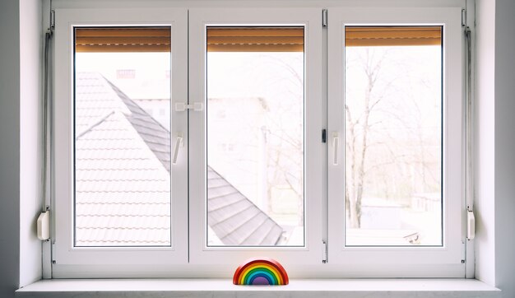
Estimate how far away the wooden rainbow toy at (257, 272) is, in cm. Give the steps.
Opposite edges: (232, 276), (288, 276)
Physical span ≈ 22.7 cm
Span in the image = 288 − 232 = 56 px
Focal length ≈ 450 px
Distance = focal length × physical span / span in the image = 450 × 22.7 / 56 = 182.4 cm
